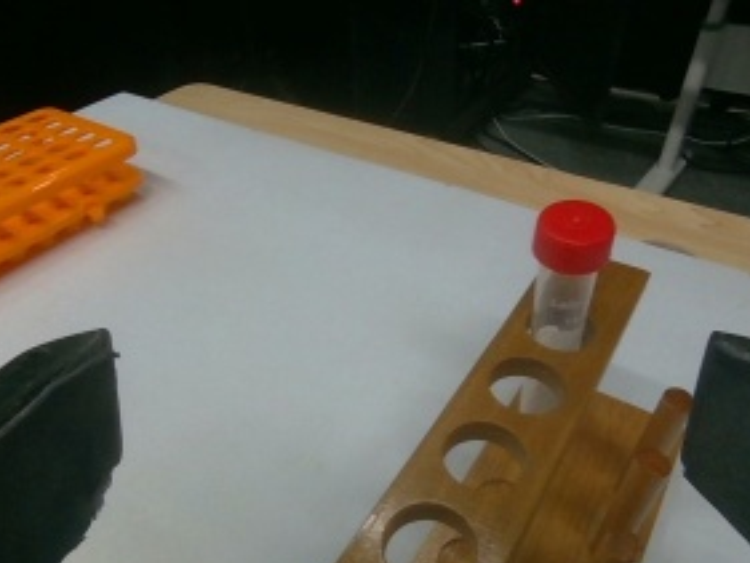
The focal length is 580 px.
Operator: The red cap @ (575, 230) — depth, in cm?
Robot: around 15.5 cm
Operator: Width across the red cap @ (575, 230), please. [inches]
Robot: around 0.8 in
